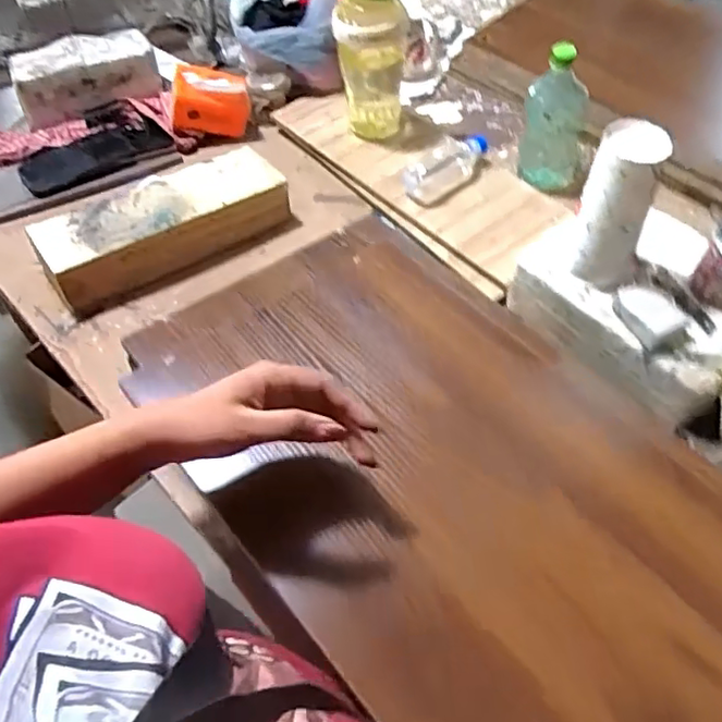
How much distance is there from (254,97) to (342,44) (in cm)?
22.6

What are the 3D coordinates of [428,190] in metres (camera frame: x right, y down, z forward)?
(0.104, -0.263, 1.030)

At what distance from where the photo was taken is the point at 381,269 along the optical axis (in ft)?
2.377

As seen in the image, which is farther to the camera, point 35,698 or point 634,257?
point 634,257

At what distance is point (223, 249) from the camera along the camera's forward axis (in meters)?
1.002

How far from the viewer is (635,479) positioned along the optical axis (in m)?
0.552

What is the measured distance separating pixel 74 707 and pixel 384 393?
40.0 centimetres

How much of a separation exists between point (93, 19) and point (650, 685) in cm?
140.3

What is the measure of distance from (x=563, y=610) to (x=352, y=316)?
0.336 m

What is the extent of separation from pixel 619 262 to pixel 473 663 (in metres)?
0.496

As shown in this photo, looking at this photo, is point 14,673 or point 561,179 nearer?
point 14,673

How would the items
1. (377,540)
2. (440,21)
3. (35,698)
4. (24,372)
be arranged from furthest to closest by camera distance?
(24,372)
(440,21)
(377,540)
(35,698)

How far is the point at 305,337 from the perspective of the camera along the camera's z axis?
0.647 meters

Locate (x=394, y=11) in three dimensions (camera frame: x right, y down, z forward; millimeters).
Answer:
(48, -494, 950)

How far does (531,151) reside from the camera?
1.061 metres

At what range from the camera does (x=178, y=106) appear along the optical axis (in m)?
1.131

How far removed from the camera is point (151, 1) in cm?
137.0

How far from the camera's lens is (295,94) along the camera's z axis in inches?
48.44

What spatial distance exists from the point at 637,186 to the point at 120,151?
0.846m

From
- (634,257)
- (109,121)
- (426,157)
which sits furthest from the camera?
(109,121)

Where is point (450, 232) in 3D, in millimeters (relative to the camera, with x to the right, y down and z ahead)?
(129, -185, 967)

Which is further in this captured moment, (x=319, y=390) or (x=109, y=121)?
(x=109, y=121)

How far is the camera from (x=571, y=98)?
96.7 cm
